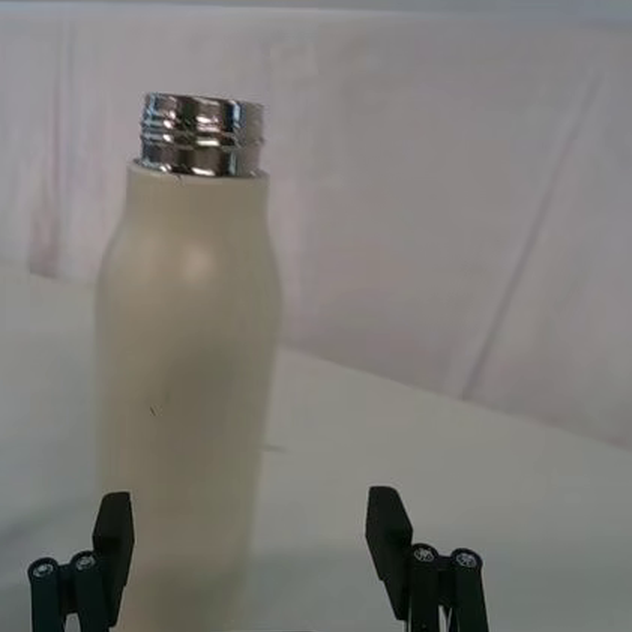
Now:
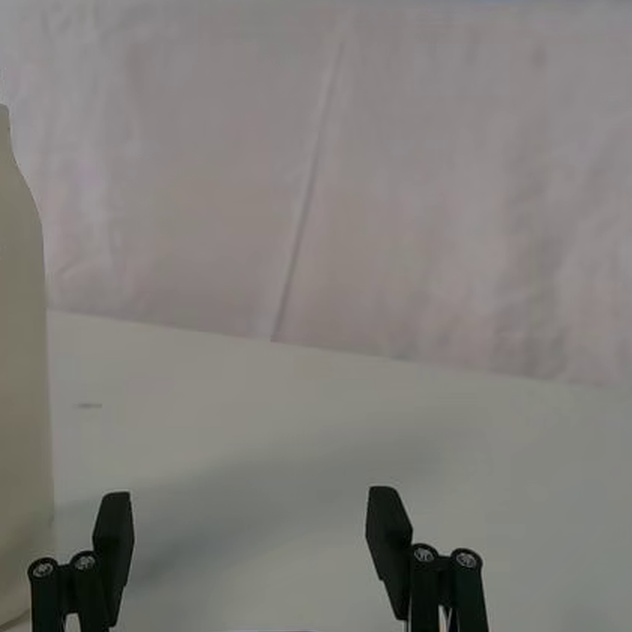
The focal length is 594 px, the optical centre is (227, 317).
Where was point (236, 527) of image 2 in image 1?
hidden
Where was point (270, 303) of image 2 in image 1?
[466, 358]
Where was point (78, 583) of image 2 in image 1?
on the gripper
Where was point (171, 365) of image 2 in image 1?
[355, 413]
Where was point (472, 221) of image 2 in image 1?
out of view
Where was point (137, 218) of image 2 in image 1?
[333, 252]
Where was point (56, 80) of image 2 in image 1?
[269, 109]
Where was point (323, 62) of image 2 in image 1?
[567, 102]
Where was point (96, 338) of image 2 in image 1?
[279, 371]
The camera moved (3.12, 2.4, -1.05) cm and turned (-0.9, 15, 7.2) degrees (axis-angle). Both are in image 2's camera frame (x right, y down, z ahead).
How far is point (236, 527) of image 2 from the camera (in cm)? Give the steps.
Same point in image 1: hidden, so can't triangulate
Depth: about 31.0 cm
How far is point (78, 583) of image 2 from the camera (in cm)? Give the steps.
Same point in image 1: it moves with the camera, so can't triangulate
Depth: about 14.8 cm
